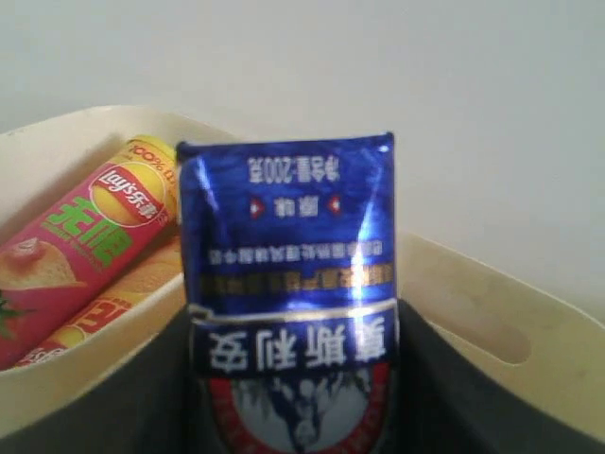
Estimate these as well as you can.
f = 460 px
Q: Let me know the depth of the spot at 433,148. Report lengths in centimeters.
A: 29.0cm
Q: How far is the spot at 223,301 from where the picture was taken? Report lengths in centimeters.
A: 8.3cm
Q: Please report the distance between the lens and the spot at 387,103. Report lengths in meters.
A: 0.298m
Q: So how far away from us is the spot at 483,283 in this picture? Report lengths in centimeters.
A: 25.4cm
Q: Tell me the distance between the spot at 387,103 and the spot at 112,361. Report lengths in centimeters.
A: 21.3cm
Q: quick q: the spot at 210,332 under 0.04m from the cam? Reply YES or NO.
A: NO
